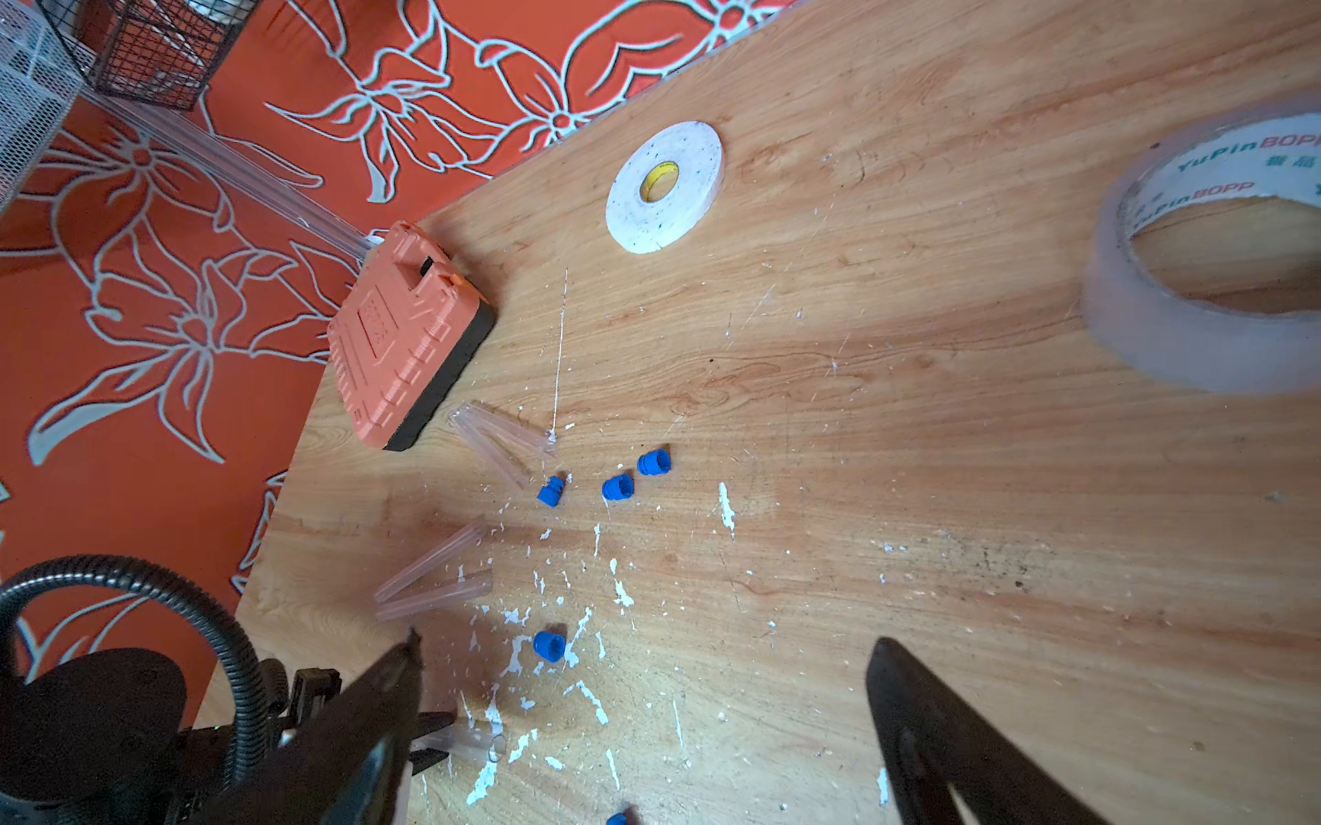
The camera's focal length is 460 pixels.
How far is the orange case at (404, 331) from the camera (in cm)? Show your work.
True span ≈ 19.1 cm
Edges: (349, 413), (451, 262)
Span in the image = √((451 - 349)² + (413 - 262)²) = 182 px
Depth = focal length · true span / span in the image = 460 · 19.1 / 182 = 48.3 cm
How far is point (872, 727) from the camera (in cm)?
21.4
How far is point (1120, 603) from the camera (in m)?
0.184
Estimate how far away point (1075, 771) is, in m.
0.176
